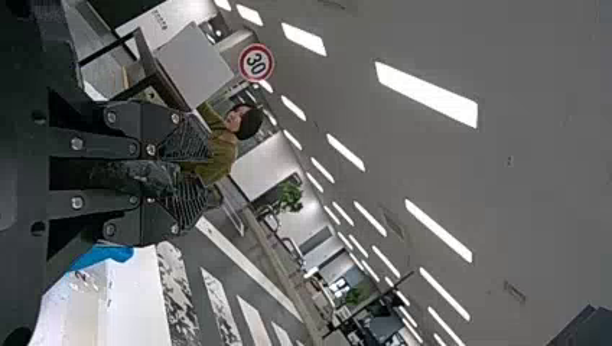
What's the distance between the point at [505, 72] and the point at [513, 143], in feet? Reply in plain English. Answer: The vector from the point at [505, 72] to the point at [513, 143] has a length of 2.0 feet.
Could you estimate how far the point at [572, 150] is from the camera, in feet? Reply in plain English. Answer: The depth of the point at [572, 150] is 6.6 feet.
distance the point at [520, 48] and the point at [520, 52]
I need it in feet. Reply in plain English. Answer: The distance separating the point at [520, 48] and the point at [520, 52] is roughly 0.1 feet.
The point at [393, 92]: less than 6.6 feet from camera? Return a boolean. Answer: false
